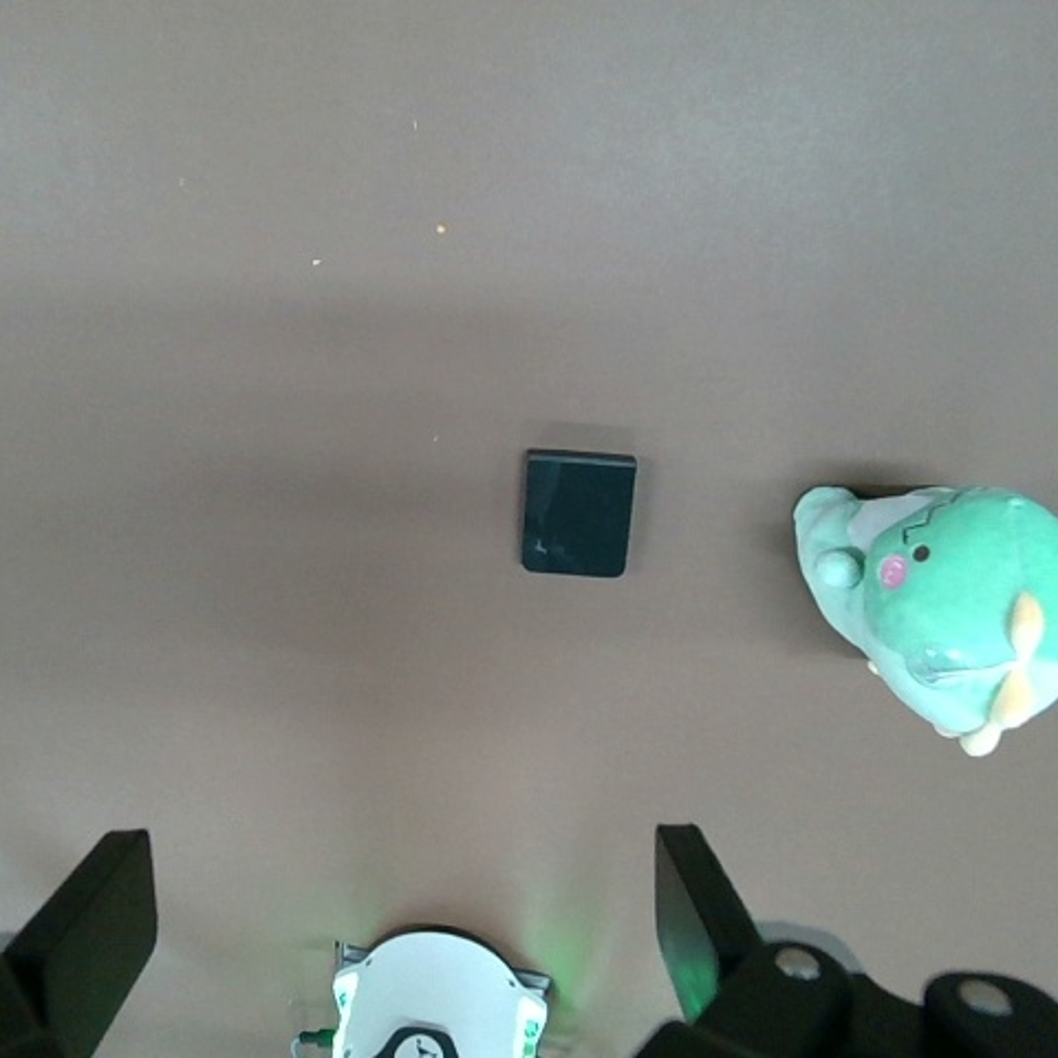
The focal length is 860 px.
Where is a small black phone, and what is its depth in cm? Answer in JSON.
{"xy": [580, 510], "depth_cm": 57.3}
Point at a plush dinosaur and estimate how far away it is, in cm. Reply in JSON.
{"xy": [953, 598], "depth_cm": 39.8}
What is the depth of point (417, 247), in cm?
53.6
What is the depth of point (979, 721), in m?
0.413
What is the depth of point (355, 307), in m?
0.555
